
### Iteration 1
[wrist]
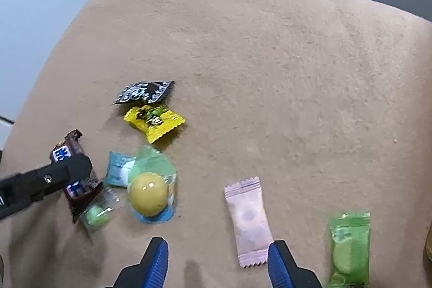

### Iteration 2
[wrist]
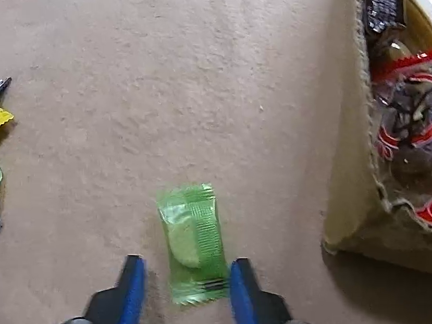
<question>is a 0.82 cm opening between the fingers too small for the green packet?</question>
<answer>yes</answer>
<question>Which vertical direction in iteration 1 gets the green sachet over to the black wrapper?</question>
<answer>up</answer>
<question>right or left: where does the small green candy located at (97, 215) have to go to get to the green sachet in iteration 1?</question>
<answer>right</answer>
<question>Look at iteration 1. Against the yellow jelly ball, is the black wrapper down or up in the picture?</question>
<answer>up</answer>
